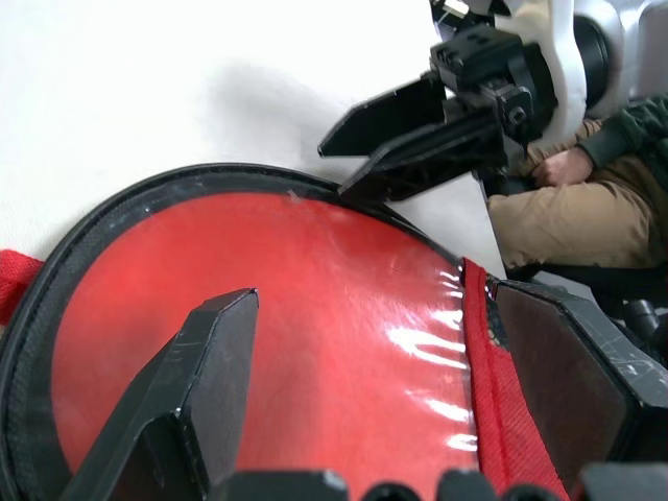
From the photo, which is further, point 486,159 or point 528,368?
point 486,159

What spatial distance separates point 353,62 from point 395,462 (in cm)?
27.1

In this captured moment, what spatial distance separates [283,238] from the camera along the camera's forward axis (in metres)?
0.175

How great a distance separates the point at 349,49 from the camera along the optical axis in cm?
31.5

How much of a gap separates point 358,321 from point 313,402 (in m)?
0.039

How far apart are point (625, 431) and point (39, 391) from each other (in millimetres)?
130

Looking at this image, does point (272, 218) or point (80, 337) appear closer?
point (80, 337)

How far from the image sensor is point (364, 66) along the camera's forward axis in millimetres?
308

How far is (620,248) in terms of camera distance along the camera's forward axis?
30.72 inches

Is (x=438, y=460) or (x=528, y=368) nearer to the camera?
(x=528, y=368)

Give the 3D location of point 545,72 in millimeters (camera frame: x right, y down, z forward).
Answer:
(85, -72, 162)

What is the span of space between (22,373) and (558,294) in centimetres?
13.0

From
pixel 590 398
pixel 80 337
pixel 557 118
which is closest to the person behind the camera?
pixel 590 398

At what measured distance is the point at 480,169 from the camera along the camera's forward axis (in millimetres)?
179

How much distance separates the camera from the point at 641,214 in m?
0.786

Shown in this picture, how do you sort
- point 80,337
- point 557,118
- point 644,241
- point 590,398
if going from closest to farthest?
point 590,398
point 80,337
point 557,118
point 644,241

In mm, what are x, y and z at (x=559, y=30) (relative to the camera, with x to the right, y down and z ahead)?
(89, -87, 159)

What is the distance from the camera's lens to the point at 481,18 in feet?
0.621

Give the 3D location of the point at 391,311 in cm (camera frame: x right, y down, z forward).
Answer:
(2.5, 2.6, 17.8)

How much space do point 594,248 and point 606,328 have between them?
0.837 metres

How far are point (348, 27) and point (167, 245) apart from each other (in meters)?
0.275

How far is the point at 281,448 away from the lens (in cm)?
13.3

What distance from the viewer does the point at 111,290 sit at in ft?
0.423
